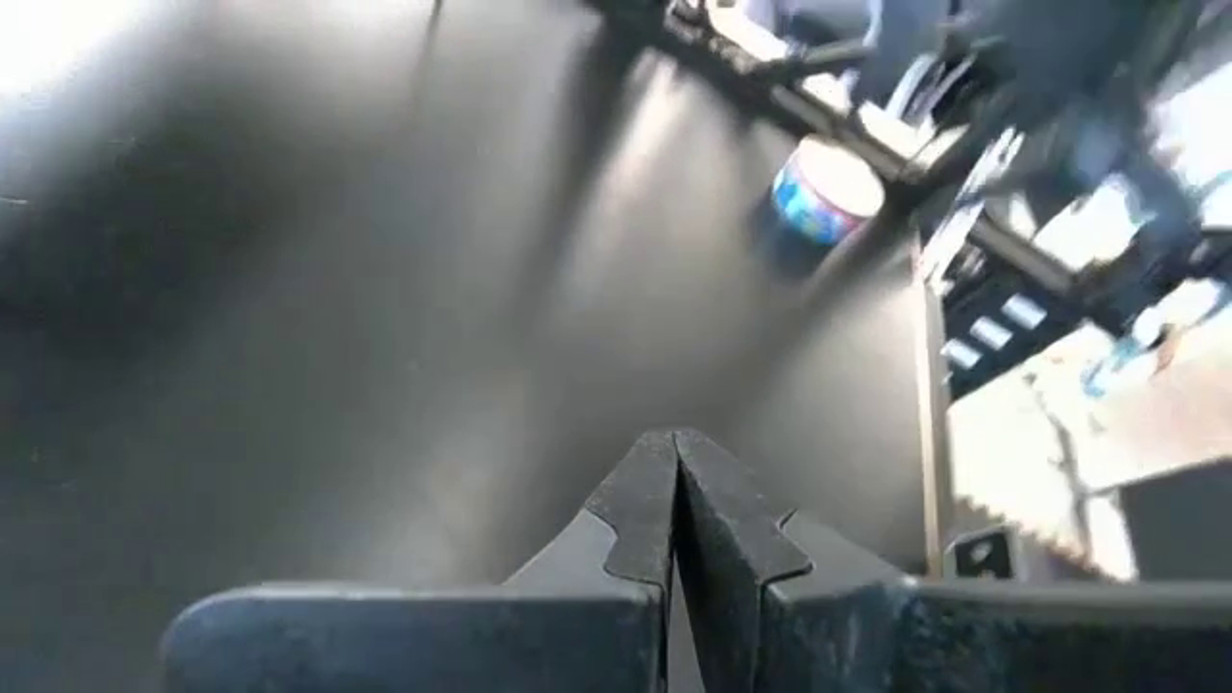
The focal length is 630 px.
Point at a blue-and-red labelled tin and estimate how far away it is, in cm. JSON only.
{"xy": [828, 191], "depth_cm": 49.7}
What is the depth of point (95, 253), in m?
0.27
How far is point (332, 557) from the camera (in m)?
0.24
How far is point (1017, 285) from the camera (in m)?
0.66
